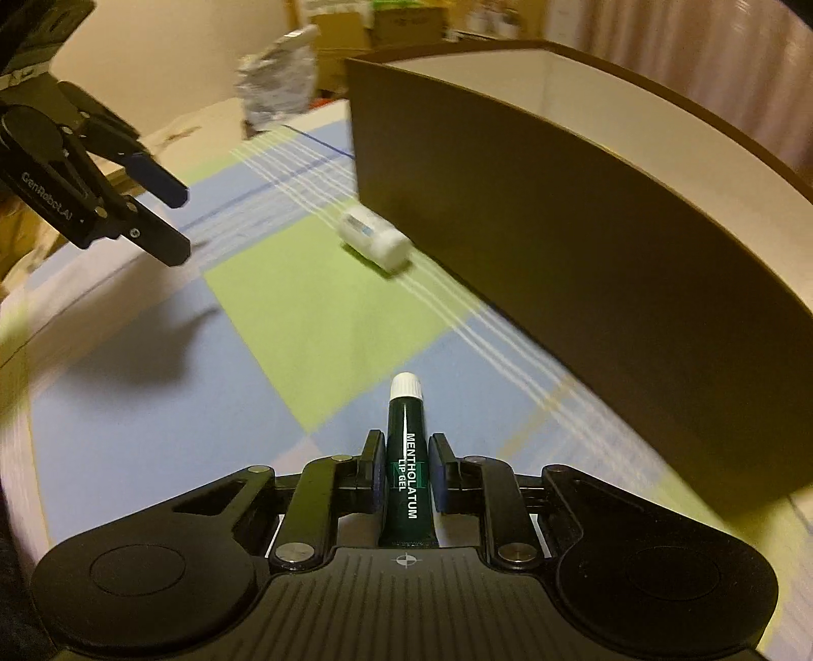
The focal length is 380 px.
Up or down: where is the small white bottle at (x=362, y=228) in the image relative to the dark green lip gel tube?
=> up
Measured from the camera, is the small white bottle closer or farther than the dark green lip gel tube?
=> farther
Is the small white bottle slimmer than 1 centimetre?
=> no
